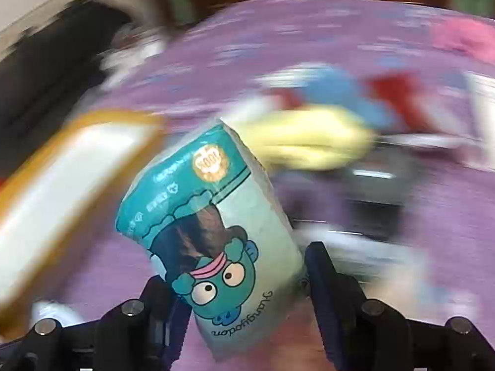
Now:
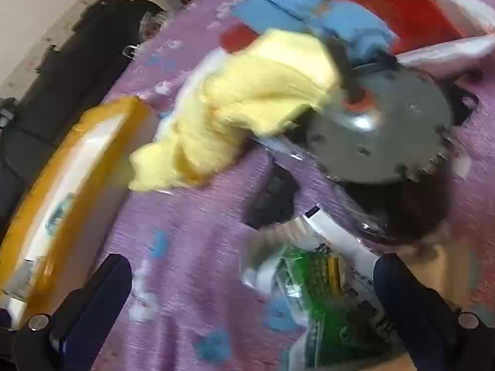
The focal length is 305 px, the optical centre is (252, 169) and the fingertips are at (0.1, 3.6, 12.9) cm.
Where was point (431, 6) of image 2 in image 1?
[408, 103]
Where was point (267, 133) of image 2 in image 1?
[309, 169]
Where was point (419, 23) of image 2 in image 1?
[400, 116]
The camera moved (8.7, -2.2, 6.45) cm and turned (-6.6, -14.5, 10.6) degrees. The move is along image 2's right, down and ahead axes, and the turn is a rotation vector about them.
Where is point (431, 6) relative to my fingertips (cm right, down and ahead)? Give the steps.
In image 1: (408, 103)
Lens distortion: too large to triangulate
Estimated depth ≈ 15.9 cm
Right of the camera ≈ 12.2 cm
Down from the camera ≈ -11.1 cm
From the fingertips = (right, down, depth) - fingertips = (12.2, -11.1, 15.9) - (0.1, 3.6, 12.9) = (12.1, -14.7, 3.0) cm
Between the fingers? no
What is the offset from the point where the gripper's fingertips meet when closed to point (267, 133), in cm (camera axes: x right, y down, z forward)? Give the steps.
In image 1: (309, 169)
Lens distortion: small
Without the rotation = (309, 169) rotated by (6.6, 14.5, -10.6) degrees = (391, 113)
Disparity in x = 391 - 267 = 124 px
Pixels from centre = 391 - 252 = 139 px
Depth = (focal length × move right - pixels from centre × move ahead) / disparity = (305 × 8.7 - 139 × 6.45) / 124 = (2653.5 - 896.55) / 124 = 1756.95 / 124 = 14.2 cm
Right of the camera = (x - centre x) × depth / focal length = (267 - 252) × 14.2 / 305 = 0.7 cm
Down from the camera = (y - centre y) × depth / focal length = (133 - 169) × 14.2 / 305 = -1.7 cm
From the fingertips = (right, down, depth) - fingertips = (0.7, -1.7, 14.2) - (0.1, 3.6, 12.9) = (0.6, -5.3, 1.3) cm
Between the fingers? no
